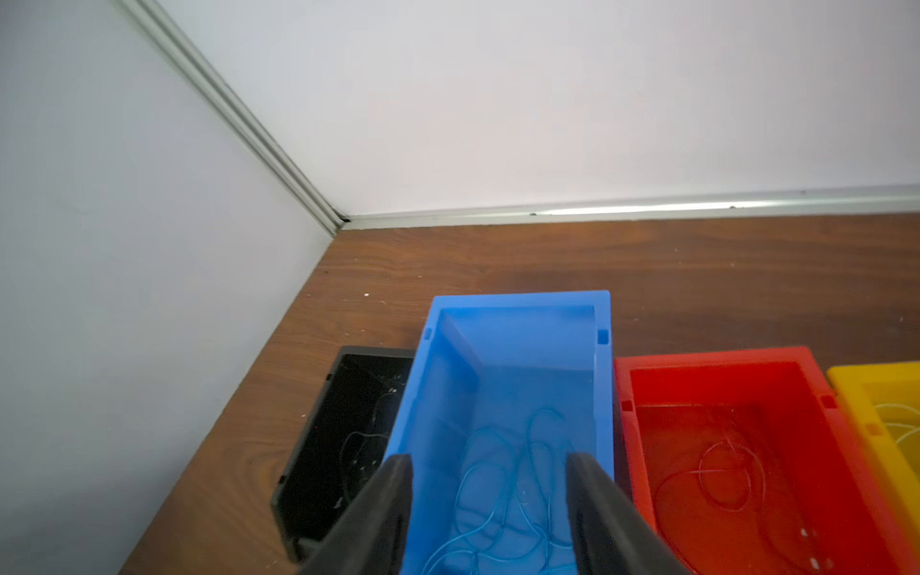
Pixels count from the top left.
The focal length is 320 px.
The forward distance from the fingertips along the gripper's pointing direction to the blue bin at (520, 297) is 178 millimetres.
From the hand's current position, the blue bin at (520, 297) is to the right.
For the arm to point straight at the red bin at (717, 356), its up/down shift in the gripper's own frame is 57 millimetres down.
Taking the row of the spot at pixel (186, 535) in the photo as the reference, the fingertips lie above it.
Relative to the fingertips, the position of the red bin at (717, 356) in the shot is higher.
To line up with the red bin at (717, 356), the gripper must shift right.
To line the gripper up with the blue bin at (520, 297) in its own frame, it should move 37 millimetres right and 40 millimetres down.
